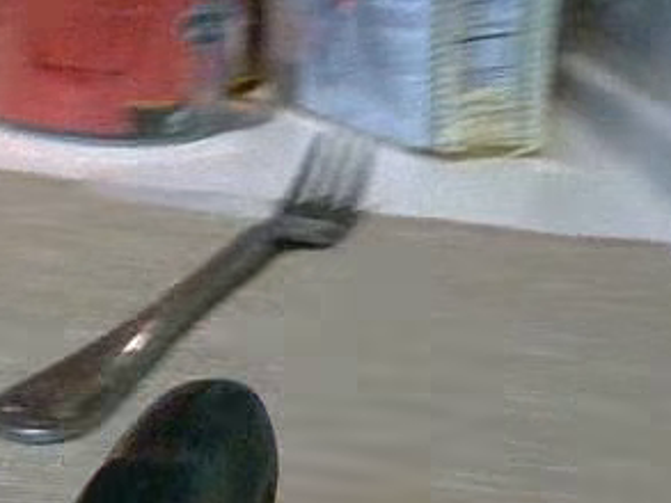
Prompt: Can you measure the spot at pixel (255, 129) to the metal fork near (191, 300) (cm)? Digits only.
Response: 22.6

Prompt: How much distance separates the camera from the metal fork near (191, 300) (cm)? Digits only.
Response: 23.8

Prompt: What depth does the camera see the spot at pixel (401, 222) at (cm)? Digits only.
Response: 32.5

Prompt: Taking depth into account, what's the distance between the spot at pixel (264, 444) and the spot at pixel (401, 222) (cm)? Digits only.
Response: 23.1

Prompt: Is the spot at pixel (308, 131) more in the foreground than the spot at pixel (264, 444)? (Y/N)
Response: N.

Prompt: Farther one, the spot at pixel (69, 275) or the spot at pixel (255, 129)?
Response: spot at pixel (255, 129)

